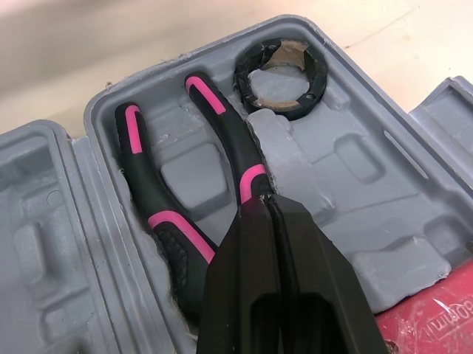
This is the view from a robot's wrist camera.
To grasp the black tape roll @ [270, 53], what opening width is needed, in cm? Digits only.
4.4
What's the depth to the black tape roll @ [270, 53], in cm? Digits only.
14.6
